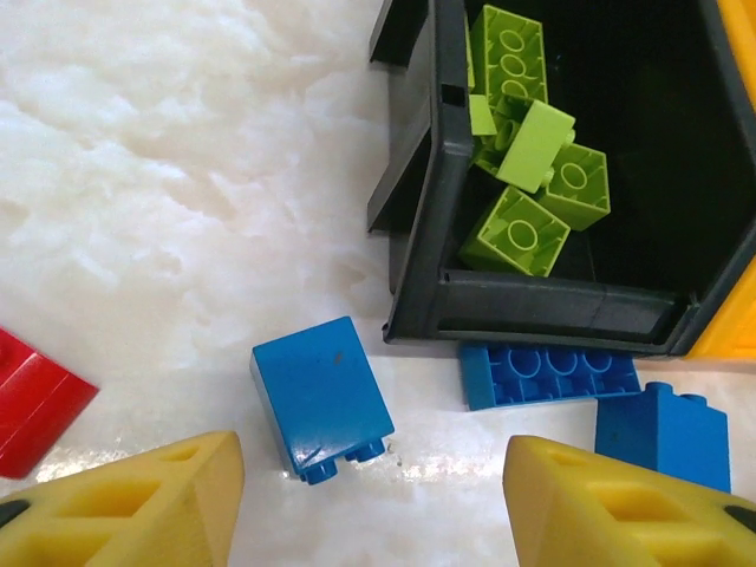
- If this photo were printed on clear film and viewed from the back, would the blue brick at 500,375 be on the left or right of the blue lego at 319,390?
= left
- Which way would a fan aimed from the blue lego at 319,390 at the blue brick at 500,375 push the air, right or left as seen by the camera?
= right
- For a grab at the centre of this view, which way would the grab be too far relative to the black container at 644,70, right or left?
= left
